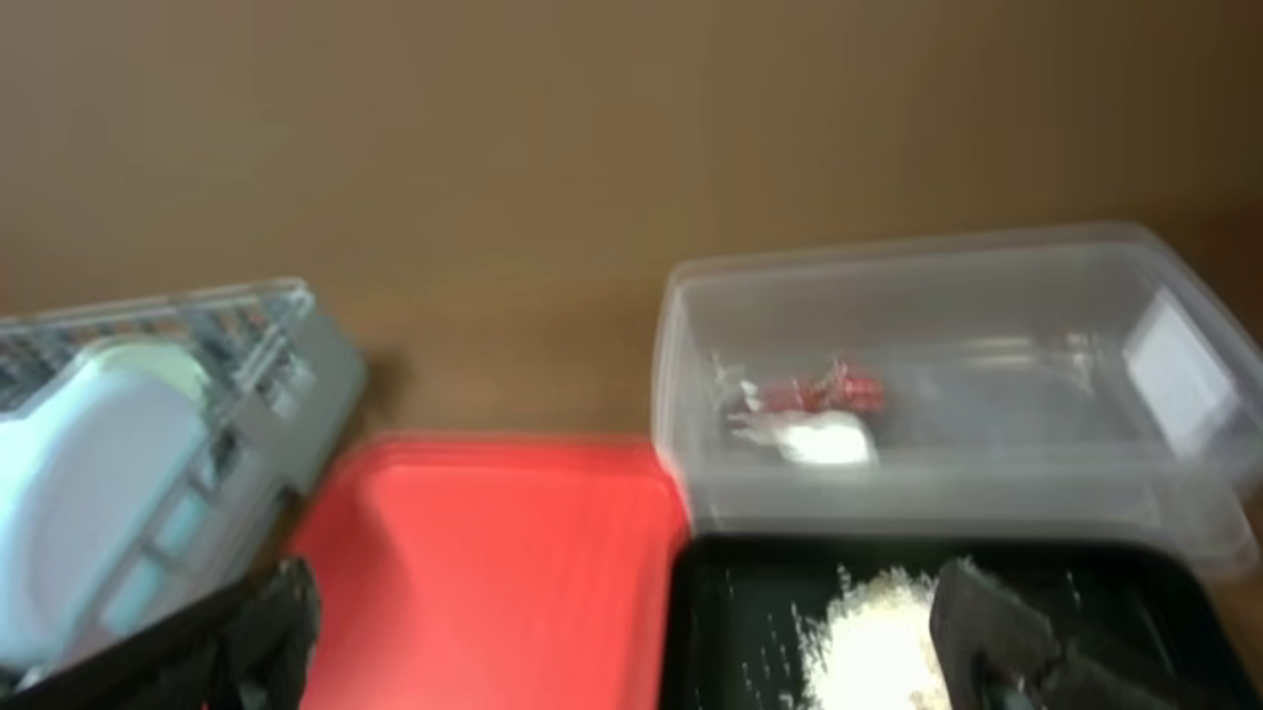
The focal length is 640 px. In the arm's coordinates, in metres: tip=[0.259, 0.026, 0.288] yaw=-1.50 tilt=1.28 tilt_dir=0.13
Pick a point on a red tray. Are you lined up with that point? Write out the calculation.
Red tray: pixel (488, 549)
Going straight down, the gripper lands: below the image
Offset right in the image: about -0.156 m
Offset up in the image: about 0.202 m
Image right, in the arm's axes = (cos(yaw), sin(yaw)) = (cos(-1.50), sin(-1.50)) = (0.071, -0.997)
Image up, in the arm's axes = (-sin(yaw), cos(yaw)) = (0.997, 0.071)
Move = offset right * image right + offset up * image up = -0.156 * (0.071, -0.997) + 0.202 * (0.997, 0.071) = (0.190, 0.170) m
New position = tip + move = (0.259, 0.026) + (0.190, 0.170) = (0.449, 0.196) m
Length of the move = sqrt(0.190^2 + 0.170^2) = 0.255 m
Lined up (within 0.02 m)? 0.255 >= 0.02, so no
